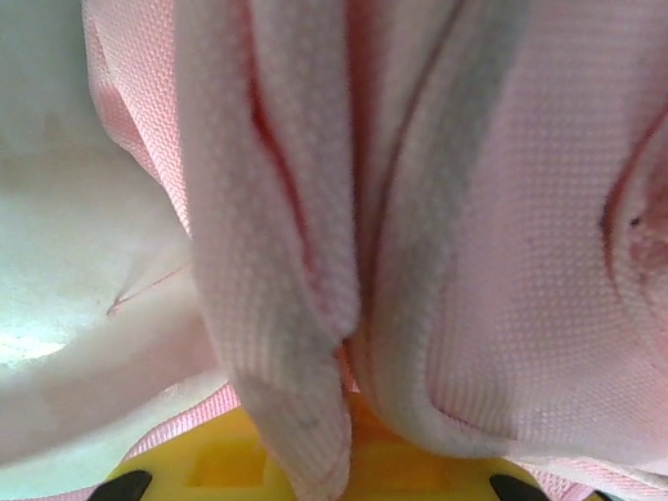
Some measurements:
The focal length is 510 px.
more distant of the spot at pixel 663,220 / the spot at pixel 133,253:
spot at pixel 133,253
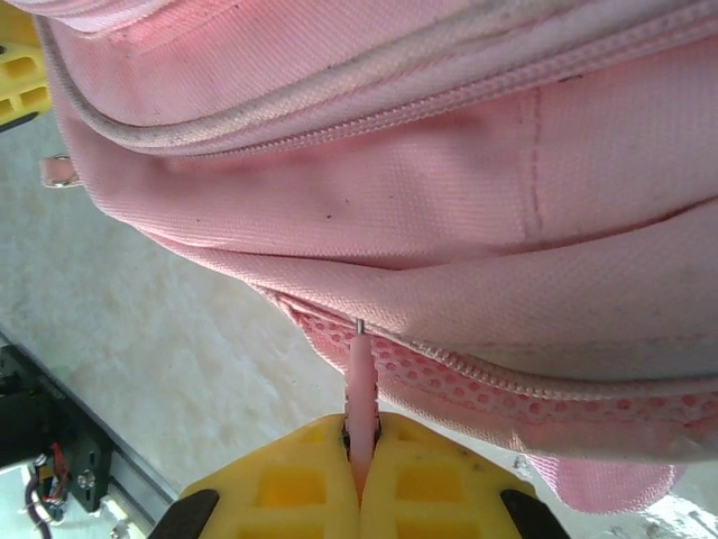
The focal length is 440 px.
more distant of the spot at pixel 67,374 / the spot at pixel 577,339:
spot at pixel 67,374
